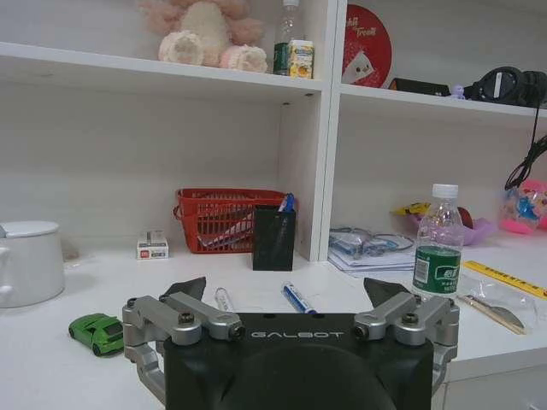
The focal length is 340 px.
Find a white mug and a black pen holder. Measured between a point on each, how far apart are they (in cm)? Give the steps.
White mug: at (31, 255), depth ≈ 42.0 cm
Black pen holder: at (274, 226), depth ≈ 58.6 cm
Gap across the image ≈ 31.2 cm
Depth gap = 58.6 - 42.0 = 16.6 cm
Distance = √(gap across the image² + depth gap²) = √(31.2² + 16.6²) = 35.3 cm
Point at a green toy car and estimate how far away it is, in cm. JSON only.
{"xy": [97, 330], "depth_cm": 33.5}
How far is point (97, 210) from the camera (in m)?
0.76
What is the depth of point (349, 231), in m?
0.69
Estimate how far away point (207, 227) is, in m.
0.66
